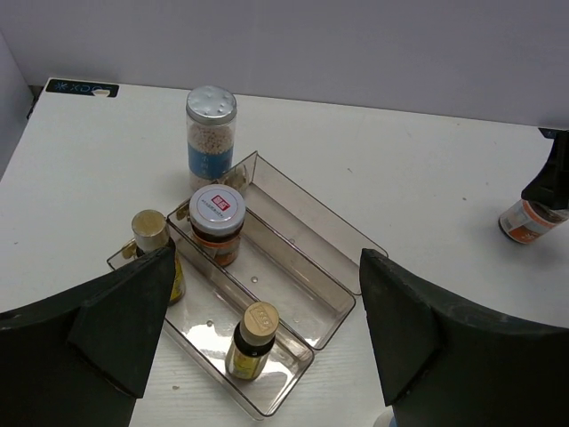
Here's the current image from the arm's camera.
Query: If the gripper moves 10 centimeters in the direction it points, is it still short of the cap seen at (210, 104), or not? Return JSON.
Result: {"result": true}
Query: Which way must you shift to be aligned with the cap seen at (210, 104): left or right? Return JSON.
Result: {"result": "left"}
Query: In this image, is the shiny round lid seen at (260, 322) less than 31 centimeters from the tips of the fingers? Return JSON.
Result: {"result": true}
